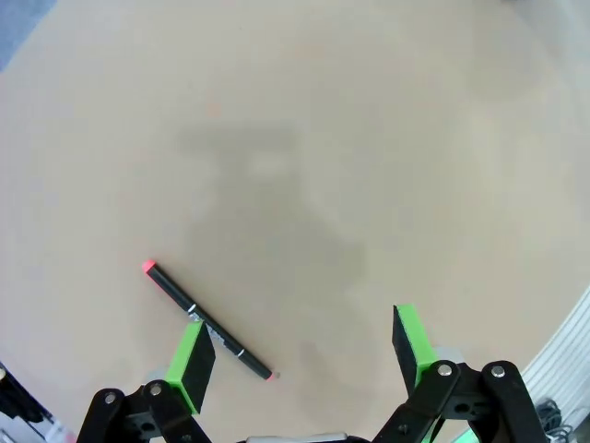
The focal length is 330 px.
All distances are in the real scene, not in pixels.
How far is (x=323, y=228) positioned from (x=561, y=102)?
28.6cm

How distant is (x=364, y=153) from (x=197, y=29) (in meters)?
0.161

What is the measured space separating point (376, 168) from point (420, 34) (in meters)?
0.123

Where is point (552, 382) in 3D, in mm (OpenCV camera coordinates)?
(515, 312, 476)

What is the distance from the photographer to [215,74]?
0.739 feet

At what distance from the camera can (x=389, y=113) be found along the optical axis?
240mm

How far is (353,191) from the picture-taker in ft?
0.813

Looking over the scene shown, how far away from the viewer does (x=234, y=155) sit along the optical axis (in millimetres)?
237

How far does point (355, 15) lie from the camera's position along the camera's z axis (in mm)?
225

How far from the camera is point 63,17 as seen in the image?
0.201 metres

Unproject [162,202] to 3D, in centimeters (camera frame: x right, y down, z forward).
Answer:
(-10.0, -1.9, 23.7)

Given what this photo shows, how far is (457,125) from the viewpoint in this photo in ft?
0.808

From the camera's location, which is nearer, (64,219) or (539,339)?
(64,219)

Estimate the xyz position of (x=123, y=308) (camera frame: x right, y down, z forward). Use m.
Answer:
(-0.144, 0.068, 0.247)

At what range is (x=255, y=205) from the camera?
24.4 cm

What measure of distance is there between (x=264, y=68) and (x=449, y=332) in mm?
274

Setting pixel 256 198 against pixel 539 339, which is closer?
pixel 256 198

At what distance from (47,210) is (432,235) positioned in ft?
1.068

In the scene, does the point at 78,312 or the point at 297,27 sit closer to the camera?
the point at 297,27

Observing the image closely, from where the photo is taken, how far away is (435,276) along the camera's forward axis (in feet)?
0.869

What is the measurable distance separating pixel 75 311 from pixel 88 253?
5.8cm
